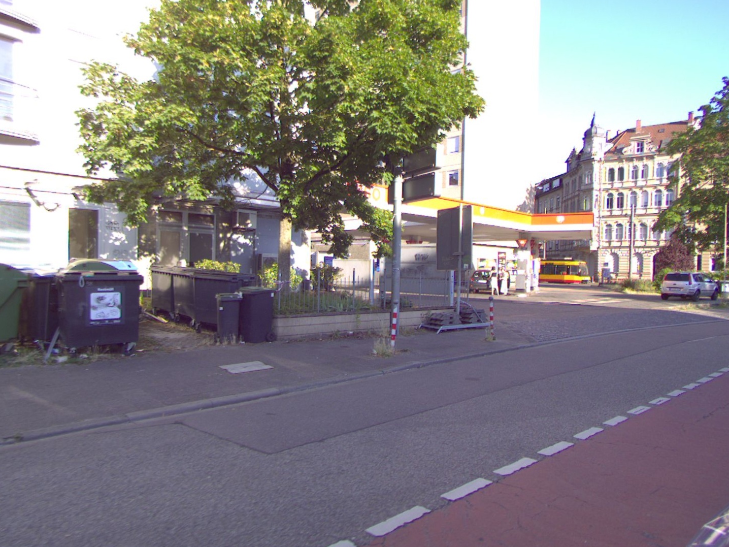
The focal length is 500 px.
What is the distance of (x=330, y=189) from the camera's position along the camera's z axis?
12642 millimetres

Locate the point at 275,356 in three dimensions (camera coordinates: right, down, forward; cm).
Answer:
(-152, 136, 852)

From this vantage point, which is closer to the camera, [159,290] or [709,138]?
[159,290]

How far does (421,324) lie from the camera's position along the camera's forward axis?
1291 cm

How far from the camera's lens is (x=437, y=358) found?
9.00 meters

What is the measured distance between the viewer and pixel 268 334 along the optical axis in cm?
981

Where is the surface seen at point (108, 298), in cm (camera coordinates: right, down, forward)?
(-406, 39, 763)

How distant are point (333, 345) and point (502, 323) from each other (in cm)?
643

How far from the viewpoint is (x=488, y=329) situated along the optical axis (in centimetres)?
1329

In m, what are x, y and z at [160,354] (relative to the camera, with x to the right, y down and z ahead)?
(-3.42, 1.32, 8.17)

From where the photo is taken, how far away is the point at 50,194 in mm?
12532

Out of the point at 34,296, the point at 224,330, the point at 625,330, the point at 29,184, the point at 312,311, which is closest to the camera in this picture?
the point at 34,296

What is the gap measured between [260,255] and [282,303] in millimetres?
6770

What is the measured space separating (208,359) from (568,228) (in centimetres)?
2602

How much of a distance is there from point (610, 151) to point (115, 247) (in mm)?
75370

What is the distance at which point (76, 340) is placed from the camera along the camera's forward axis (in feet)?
24.0

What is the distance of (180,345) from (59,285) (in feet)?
7.87

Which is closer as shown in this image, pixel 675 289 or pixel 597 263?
pixel 675 289

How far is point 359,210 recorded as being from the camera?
506 inches

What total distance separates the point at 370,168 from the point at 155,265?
19.8 ft

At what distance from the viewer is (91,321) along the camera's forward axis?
24.2ft

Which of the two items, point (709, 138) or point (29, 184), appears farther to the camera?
point (709, 138)

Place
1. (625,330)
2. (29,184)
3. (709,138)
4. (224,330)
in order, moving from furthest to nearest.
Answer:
1. (709,138)
2. (625,330)
3. (29,184)
4. (224,330)
